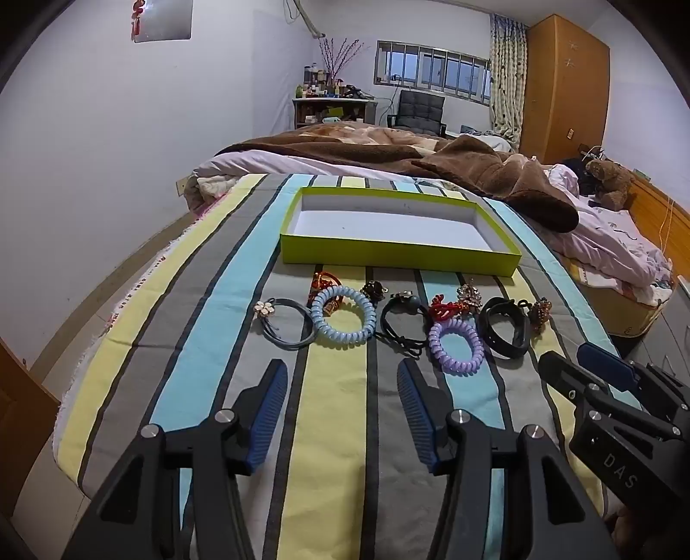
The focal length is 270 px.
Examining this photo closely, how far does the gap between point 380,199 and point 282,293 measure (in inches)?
8.82

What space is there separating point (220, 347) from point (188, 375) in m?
0.04

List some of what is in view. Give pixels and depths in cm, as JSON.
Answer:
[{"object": "red ornament", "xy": [324, 284], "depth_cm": 23.1}, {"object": "blue coil", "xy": [344, 317], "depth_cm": 22.3}]

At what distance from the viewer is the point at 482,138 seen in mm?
1903

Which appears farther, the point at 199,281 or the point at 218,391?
the point at 199,281

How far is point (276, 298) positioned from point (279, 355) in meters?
0.06

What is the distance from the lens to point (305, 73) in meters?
1.98

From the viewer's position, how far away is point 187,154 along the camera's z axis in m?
1.17

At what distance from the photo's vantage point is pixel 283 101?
1860 millimetres

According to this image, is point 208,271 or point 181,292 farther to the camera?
point 208,271

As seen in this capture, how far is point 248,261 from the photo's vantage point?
0.899 ft

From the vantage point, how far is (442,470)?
0.06 metres

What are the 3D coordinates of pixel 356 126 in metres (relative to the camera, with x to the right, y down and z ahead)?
(0.101, -1.077, 1.430)

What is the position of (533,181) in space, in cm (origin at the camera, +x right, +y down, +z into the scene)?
(51.7, -30.9, 52.1)

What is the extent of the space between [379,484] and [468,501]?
10.0 cm

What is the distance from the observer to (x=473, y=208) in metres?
0.37

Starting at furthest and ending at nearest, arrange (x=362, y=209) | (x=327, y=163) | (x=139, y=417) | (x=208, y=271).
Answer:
(x=327, y=163) > (x=362, y=209) > (x=208, y=271) > (x=139, y=417)

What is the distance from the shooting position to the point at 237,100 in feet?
4.45
